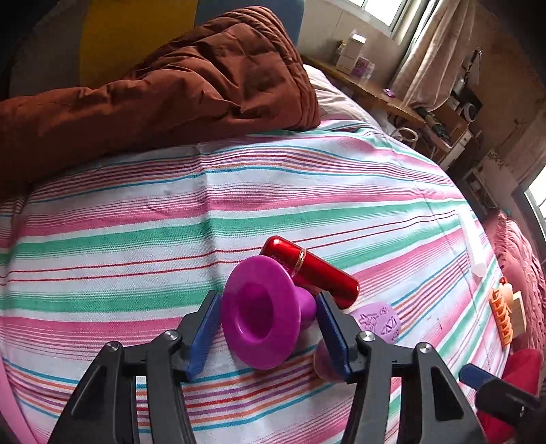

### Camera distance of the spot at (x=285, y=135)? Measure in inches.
8.9 inches

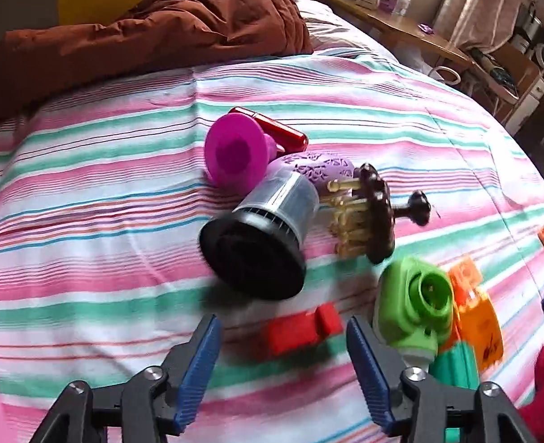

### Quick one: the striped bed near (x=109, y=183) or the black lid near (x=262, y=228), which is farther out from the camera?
The striped bed

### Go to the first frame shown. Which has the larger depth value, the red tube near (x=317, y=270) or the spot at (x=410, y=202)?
The spot at (x=410, y=202)

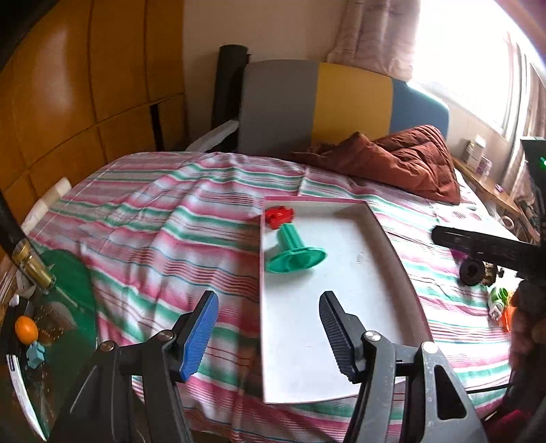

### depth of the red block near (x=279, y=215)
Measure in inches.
12.8 inches

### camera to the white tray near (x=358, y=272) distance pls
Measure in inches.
10.4 inches

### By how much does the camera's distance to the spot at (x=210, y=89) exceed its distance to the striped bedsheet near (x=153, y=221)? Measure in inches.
28.8 inches

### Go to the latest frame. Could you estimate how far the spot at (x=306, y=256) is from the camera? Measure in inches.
9.9 inches

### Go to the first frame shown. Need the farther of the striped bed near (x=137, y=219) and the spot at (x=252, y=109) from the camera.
The spot at (x=252, y=109)

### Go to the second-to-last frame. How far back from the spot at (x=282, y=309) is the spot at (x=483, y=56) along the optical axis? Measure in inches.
32.9 inches

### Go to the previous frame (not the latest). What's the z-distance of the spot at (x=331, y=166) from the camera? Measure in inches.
7.7 inches

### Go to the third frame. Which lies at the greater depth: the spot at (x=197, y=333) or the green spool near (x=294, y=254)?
The green spool near (x=294, y=254)

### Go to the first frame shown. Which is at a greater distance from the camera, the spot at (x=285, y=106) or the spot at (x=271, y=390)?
The spot at (x=285, y=106)

